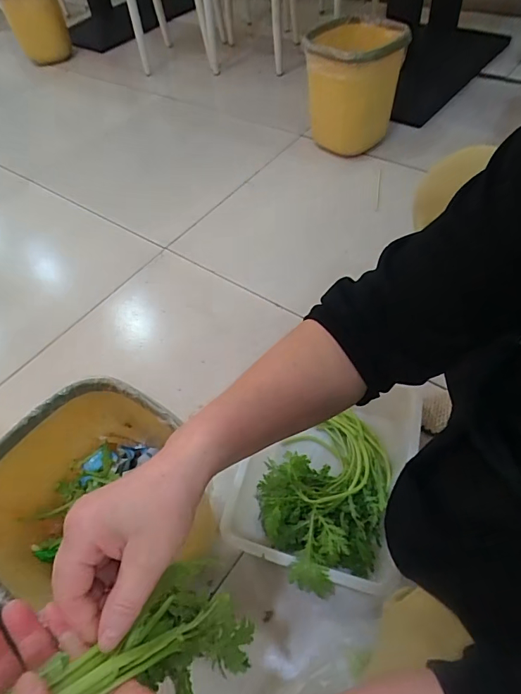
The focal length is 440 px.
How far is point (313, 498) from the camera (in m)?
0.613
